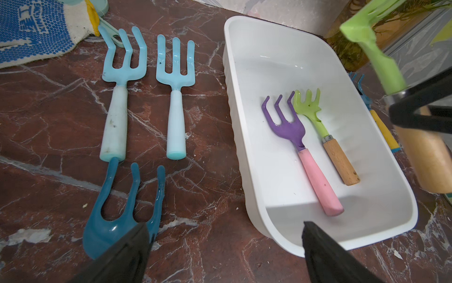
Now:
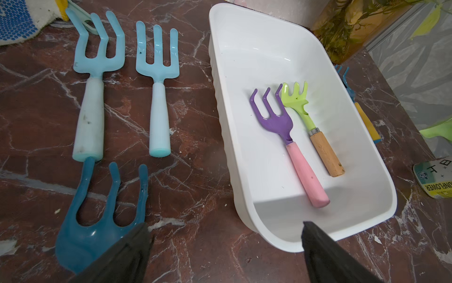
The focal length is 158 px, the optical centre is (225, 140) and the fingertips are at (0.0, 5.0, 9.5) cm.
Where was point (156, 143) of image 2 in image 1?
[173, 146]
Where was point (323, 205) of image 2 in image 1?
[337, 214]
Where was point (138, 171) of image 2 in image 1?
[157, 171]
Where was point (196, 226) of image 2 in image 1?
[208, 228]
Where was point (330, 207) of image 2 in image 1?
[344, 216]
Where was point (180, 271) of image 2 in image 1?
[192, 270]
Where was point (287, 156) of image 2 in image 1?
[299, 163]
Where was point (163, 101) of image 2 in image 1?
[180, 107]
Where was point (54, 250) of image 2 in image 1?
[81, 240]
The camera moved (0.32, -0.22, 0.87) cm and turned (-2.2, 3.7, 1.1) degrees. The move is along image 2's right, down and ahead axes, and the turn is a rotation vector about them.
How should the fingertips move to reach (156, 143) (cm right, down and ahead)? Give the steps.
In image 1: (173, 146)
Lens distortion: small
With the camera's turn undone = (173, 146) rotated by (2.2, -3.7, -1.1) degrees = (162, 141)
Disparity in x = 162 - 156 = 6 px, too small to triangulate
Estimated depth ≈ 19.3 cm
Right of the camera = (x - centre x) * depth / focal length = (156 - 225) * 19.3 / 158 = -8.4 cm
Down from the camera = (y - centre y) * depth / focal length = (143 - 140) * 19.3 / 158 = 0.4 cm
From the fingertips = (right, down, depth) - fingertips = (-8.4, 0.4, 19.3) - (0.0, 5.0, 9.5) = (-8.4, -4.6, 9.8) cm
Between the fingers? no
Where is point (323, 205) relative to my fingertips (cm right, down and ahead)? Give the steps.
In image 1: (337, 214)
Lens distortion: small
With the camera's turn undone = (337, 214) rotated by (2.2, -3.7, -1.1) degrees = (322, 202)
Disparity in y = 202 - 205 = -3 px, too small to triangulate
Estimated depth ≈ 23.5 cm
Right of the camera ≈ 14.6 cm
Down from the camera ≈ 9.0 cm
From the fingertips = (right, down, depth) - fingertips = (14.6, 9.0, 23.5) - (0.0, 5.0, 9.5) = (14.6, 4.0, 14.0) cm
Between the fingers? no
